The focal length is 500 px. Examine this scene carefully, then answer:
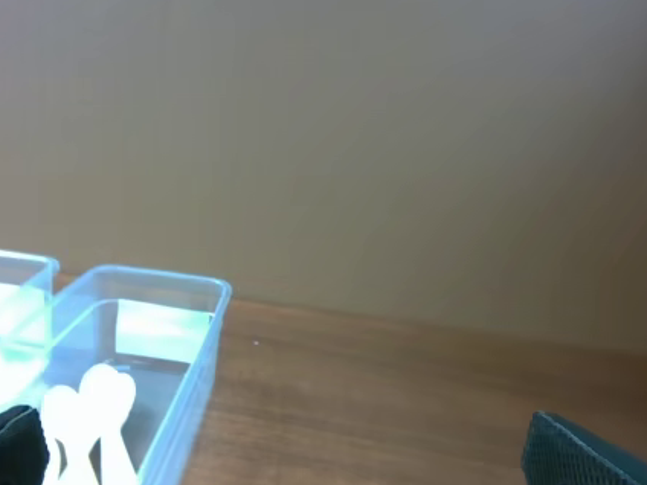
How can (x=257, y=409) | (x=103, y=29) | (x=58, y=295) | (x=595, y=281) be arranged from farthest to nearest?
(x=595, y=281)
(x=103, y=29)
(x=257, y=409)
(x=58, y=295)

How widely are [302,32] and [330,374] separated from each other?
367 mm

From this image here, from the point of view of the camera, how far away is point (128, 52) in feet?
1.806

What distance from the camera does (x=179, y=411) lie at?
11.23 inches

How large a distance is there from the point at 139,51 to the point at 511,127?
1.405 ft

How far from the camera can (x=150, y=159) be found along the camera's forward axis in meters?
0.591

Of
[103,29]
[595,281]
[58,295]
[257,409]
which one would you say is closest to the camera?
[58,295]

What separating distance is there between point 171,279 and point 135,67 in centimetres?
27.2

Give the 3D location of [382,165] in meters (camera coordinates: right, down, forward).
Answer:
(0.067, -0.090, 0.589)

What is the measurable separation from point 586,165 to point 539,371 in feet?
0.787

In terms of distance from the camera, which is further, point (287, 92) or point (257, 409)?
point (287, 92)

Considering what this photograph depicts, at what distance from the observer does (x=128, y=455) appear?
0.357 m

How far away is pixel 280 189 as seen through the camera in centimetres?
60.0

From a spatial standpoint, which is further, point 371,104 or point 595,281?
point 595,281

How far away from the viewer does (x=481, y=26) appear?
53.9 centimetres

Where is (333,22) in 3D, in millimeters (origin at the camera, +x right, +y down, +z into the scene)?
(10, -237, 539)

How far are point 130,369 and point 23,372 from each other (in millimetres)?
95

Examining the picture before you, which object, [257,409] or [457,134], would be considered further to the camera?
[457,134]

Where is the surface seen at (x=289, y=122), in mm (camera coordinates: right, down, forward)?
(-41, -138, 574)

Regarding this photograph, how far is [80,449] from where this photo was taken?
33.6 cm

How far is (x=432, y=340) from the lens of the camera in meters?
0.612

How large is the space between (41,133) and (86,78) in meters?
0.092

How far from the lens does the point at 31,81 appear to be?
562 mm
